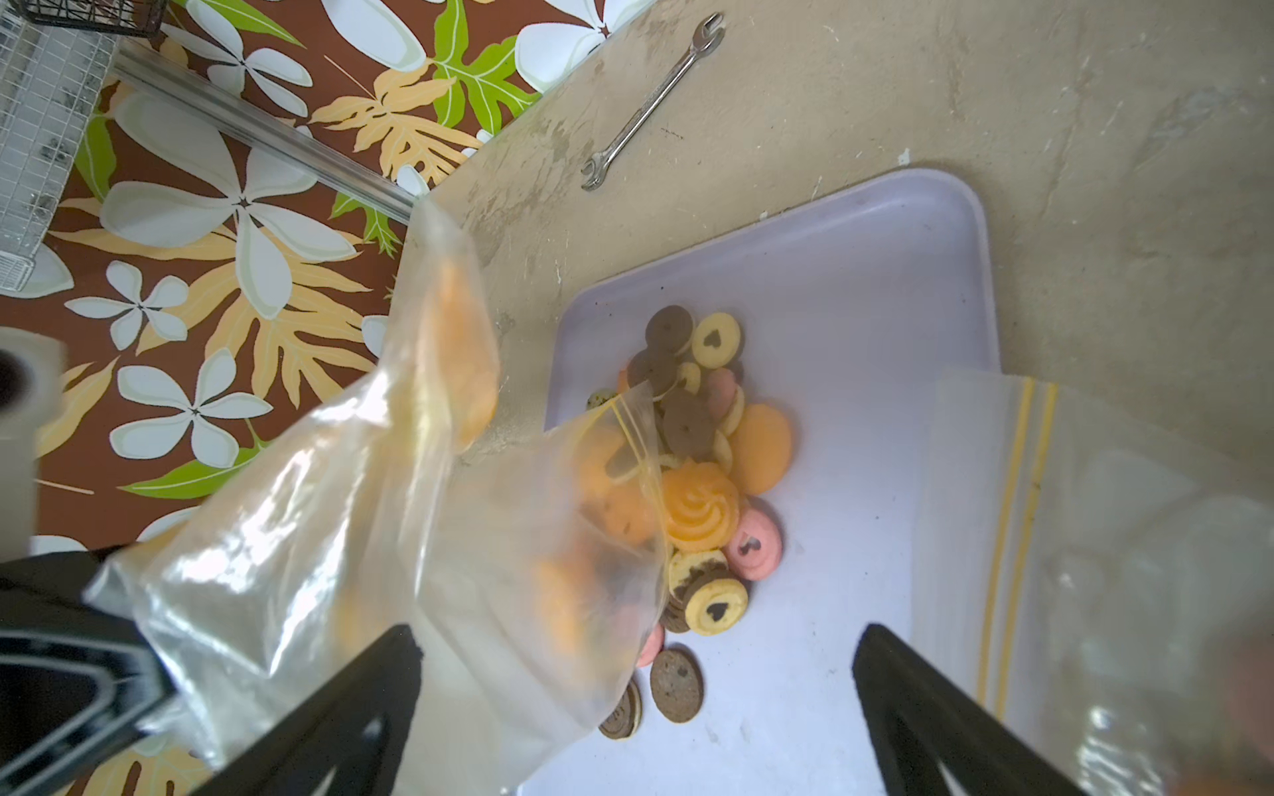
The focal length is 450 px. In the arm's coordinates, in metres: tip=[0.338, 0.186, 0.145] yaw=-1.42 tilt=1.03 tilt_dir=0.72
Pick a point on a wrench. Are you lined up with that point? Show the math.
Wrench: pixel (710, 31)
Where the gripper would land if it went straight down: (846, 614)
Gap right in the image ≈ -0.038 m
Gap up in the image ≈ 0.357 m
Image right, in the arm's axes = (cos(yaw), sin(yaw)) = (cos(-1.42), sin(-1.42)) = (0.150, -0.989)
Image up, in the arm's axes = (-sin(yaw), cos(yaw)) = (0.989, 0.150)
Move = gap right × image right + gap up × image up = -0.038 × (0.150, -0.989) + 0.357 × (0.989, 0.150) = (0.347, 0.091) m
New position = tip + move = (0.338, 0.186) + (0.347, 0.091) = (0.685, 0.277) m
Length of the move = √(0.347² + 0.091²) = 0.359 m
Lined up (within 0.02 m)? 0.359 ≥ 0.02, so no
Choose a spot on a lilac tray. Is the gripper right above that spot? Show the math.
Lilac tray: pixel (851, 283)
Where the gripper would land if it went straight down: (846, 614)
Gap right in the image ≈ 0.024 m
Gap up in the image ≈ 0.137 m
Image right, in the arm's axes = (cos(yaw), sin(yaw)) = (cos(-1.42), sin(-1.42)) = (0.150, -0.989)
Image up, in the arm's axes = (-sin(yaw), cos(yaw)) = (0.989, 0.150)
Move = gap right × image right + gap up × image up = 0.024 × (0.150, -0.989) + 0.137 × (0.989, 0.150) = (0.139, -0.003) m
New position = tip + move = (0.338, 0.186) + (0.139, -0.003) = (0.477, 0.183) m
Length of the move = √(0.139² + (-0.003)²) = 0.139 m
Lined up (within 0.02 m)? 0.139 ≥ 0.02, so no
